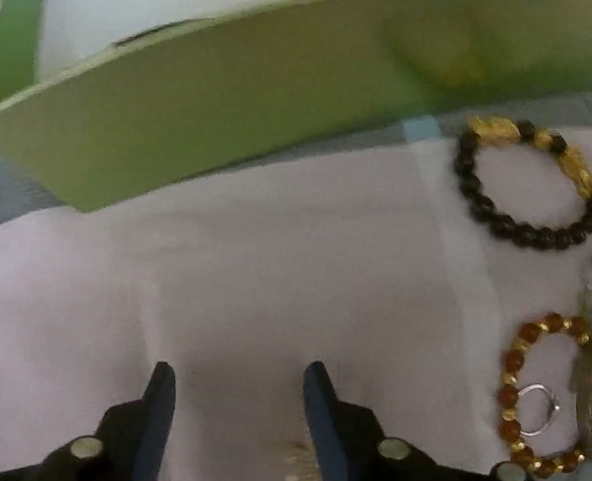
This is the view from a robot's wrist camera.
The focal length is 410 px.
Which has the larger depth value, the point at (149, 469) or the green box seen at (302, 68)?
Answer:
the green box seen at (302, 68)
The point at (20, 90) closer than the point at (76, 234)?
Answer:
yes
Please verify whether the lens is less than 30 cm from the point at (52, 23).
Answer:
yes
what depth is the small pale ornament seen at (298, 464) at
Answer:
roughly 11.9 cm
